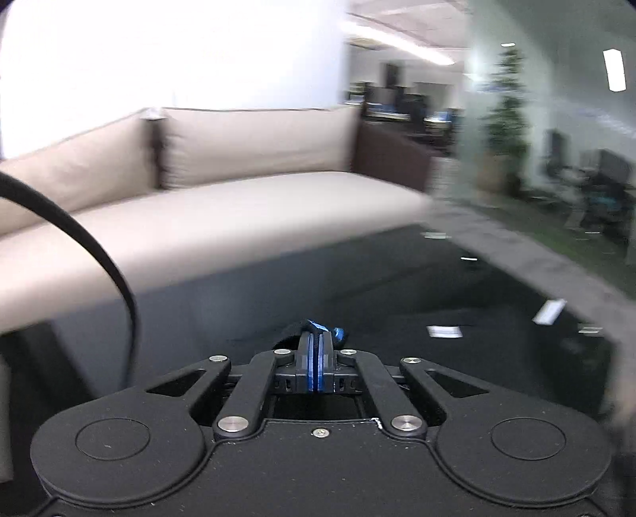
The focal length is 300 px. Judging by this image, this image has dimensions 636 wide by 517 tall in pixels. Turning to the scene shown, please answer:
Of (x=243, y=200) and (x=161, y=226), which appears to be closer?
(x=161, y=226)

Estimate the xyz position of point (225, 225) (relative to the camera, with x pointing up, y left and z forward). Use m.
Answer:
(0.102, 0.268, 0.761)

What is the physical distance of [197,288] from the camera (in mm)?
434

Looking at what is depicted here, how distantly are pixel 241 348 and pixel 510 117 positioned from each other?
9.332ft

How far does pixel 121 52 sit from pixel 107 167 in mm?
572

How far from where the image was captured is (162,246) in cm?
65.7

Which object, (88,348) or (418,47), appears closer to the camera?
(88,348)

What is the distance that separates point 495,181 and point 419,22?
377.4cm

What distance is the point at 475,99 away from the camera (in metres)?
2.124

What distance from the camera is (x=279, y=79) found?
4.393ft

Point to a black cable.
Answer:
(99, 247)

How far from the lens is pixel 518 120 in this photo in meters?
2.022

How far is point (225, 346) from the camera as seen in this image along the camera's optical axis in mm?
341

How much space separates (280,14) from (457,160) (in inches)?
78.26

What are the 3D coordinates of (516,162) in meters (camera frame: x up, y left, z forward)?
(0.961, -1.811, 2.272)

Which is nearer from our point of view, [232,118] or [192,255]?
[192,255]

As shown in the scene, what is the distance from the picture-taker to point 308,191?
1035 mm

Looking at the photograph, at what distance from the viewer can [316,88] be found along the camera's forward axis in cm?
147.2
